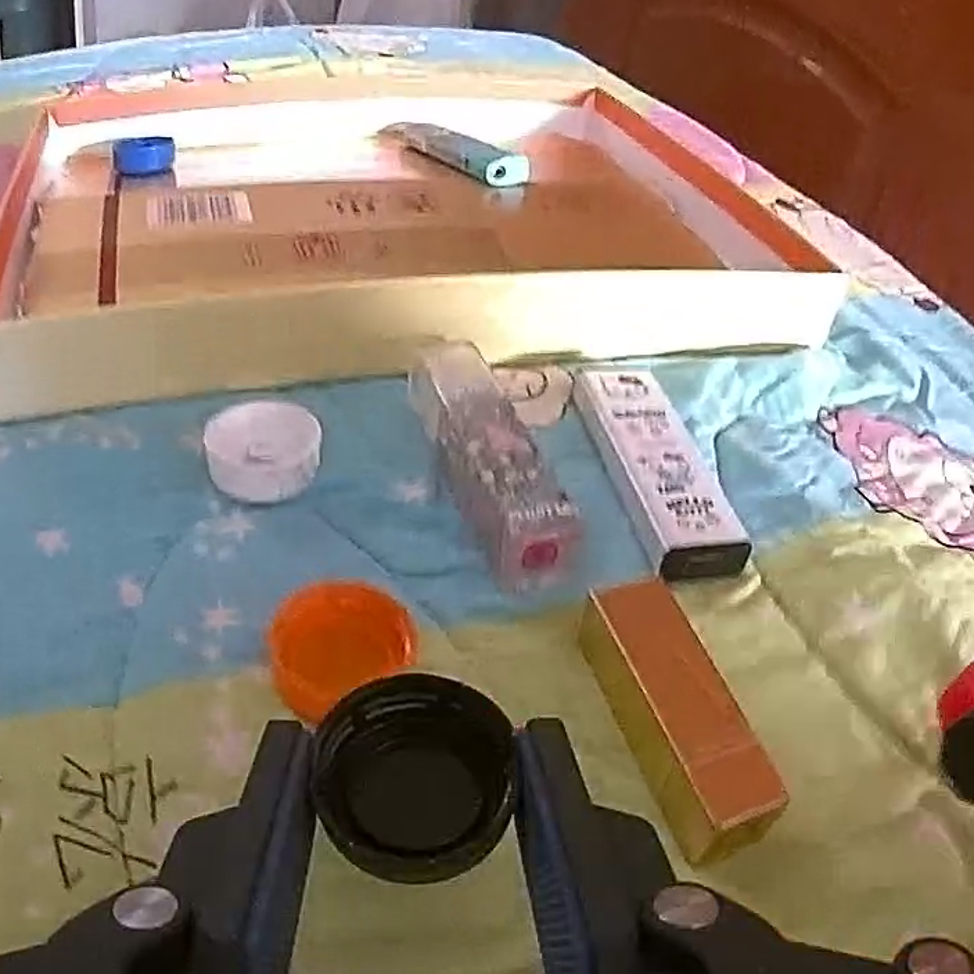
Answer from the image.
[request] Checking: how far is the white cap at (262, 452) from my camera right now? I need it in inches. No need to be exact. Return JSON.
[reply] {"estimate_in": 8}
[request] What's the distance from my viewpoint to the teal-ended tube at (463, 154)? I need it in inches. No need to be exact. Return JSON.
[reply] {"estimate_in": 15}
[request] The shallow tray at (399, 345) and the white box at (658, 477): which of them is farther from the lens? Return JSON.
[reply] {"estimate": "shallow tray"}
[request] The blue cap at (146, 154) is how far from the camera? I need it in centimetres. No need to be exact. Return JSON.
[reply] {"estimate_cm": 35}
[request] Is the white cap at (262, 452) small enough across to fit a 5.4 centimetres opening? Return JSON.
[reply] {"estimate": true}
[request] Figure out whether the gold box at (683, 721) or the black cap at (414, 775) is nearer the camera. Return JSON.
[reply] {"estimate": "black cap"}
